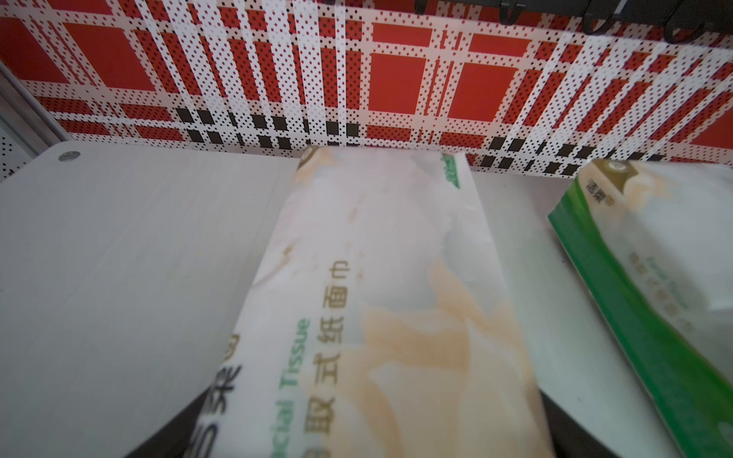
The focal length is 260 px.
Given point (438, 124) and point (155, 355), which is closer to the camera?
point (155, 355)

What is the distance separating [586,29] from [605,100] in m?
0.154

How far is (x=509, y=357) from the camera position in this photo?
62 millimetres

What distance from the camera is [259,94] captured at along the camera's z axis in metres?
0.359

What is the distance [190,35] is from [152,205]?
25.2cm

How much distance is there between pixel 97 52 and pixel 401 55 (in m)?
0.380

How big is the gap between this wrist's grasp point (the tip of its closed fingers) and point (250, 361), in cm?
5.0

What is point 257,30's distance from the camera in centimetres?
30.0

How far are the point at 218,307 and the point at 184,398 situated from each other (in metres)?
0.037

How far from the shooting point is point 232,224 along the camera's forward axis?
16.5cm

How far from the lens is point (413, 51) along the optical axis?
1.024ft

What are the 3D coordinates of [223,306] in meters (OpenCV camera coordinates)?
(-0.075, 0.039, 0.131)

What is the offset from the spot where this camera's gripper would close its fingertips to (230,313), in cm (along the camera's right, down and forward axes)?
(-7.0, -0.9, 3.4)

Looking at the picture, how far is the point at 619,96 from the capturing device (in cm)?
34.1

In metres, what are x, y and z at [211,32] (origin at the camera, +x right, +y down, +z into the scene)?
(-0.187, -0.214, 0.303)

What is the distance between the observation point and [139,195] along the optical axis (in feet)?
0.574

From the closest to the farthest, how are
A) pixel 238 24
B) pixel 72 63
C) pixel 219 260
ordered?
pixel 219 260, pixel 238 24, pixel 72 63

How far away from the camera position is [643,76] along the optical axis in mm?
321

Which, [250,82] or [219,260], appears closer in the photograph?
[219,260]

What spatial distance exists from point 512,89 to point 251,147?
1.306ft

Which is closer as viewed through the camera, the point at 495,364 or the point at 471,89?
the point at 495,364

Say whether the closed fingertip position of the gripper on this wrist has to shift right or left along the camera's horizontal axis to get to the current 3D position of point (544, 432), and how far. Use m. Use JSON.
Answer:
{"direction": "right", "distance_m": 0.036}

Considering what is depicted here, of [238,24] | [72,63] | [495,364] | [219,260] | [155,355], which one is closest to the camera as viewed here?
[495,364]

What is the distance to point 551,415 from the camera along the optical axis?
64mm

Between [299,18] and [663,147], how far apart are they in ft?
1.803

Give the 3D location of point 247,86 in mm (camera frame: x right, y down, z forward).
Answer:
(-167, -178, 351)

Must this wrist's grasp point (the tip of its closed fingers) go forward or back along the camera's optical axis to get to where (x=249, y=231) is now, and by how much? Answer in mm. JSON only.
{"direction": "forward", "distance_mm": 67}
